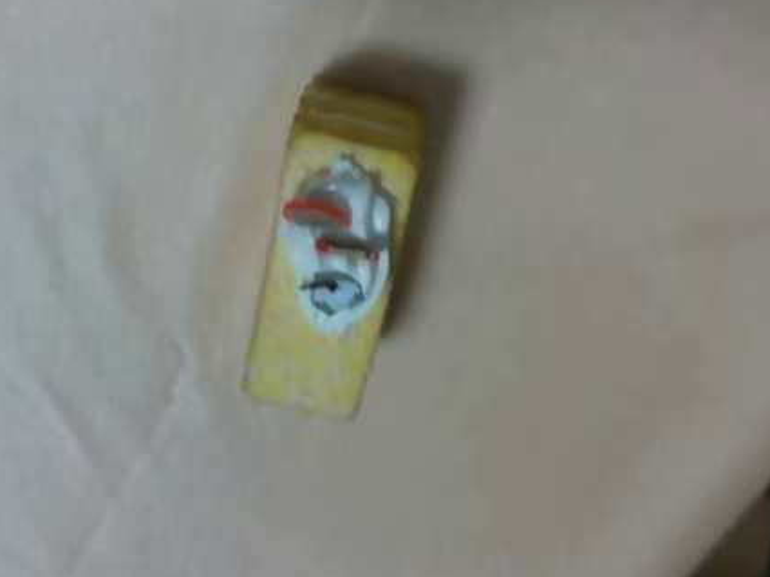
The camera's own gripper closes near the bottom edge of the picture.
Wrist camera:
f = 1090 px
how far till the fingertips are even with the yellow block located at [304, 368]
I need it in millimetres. 105
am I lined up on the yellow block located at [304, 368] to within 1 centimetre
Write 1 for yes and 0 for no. 0
